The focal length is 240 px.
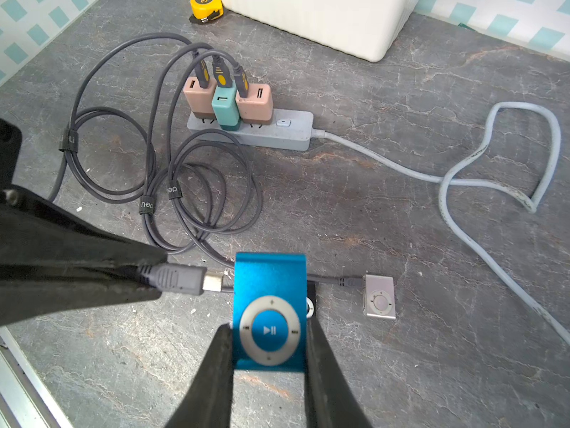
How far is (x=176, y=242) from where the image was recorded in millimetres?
301

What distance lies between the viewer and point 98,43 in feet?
1.396

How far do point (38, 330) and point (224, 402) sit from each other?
0.367 m

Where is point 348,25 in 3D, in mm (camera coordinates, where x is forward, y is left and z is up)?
(338, -87, 246)

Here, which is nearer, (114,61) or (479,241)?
(479,241)

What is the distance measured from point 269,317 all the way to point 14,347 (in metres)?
0.387

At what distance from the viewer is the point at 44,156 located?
351 mm

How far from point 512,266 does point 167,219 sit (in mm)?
406

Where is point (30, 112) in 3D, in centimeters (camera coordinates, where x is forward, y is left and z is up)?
(38.1, 45.5, 16.9)

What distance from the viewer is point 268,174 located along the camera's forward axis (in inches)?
12.84

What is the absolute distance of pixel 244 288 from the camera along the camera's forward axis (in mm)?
91

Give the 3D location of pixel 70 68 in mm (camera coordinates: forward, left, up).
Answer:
(409, 408, 258)

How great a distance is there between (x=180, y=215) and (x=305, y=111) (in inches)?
8.89

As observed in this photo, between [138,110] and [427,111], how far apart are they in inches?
17.33

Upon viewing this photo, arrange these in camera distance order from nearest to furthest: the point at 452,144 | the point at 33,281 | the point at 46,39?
the point at 33,281 < the point at 452,144 < the point at 46,39

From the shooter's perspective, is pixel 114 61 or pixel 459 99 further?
pixel 114 61

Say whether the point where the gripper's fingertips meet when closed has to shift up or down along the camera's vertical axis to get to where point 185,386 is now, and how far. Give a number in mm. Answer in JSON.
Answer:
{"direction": "down", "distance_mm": 124}

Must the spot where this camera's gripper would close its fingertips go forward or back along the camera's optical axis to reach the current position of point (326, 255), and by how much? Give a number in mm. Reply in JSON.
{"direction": "forward", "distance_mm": 195}

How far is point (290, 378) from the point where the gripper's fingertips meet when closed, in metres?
0.030

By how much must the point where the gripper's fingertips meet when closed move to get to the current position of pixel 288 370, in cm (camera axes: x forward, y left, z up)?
(-2.6, -0.9, 0.6)

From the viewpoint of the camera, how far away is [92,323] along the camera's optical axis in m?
0.271

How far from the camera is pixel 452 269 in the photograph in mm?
283

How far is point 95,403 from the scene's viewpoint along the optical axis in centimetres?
24.7

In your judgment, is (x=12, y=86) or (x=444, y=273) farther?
(x=12, y=86)

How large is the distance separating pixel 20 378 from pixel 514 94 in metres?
0.708

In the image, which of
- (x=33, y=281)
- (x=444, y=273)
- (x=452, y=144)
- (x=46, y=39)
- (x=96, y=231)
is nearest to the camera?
(x=33, y=281)

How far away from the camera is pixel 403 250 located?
0.291 metres
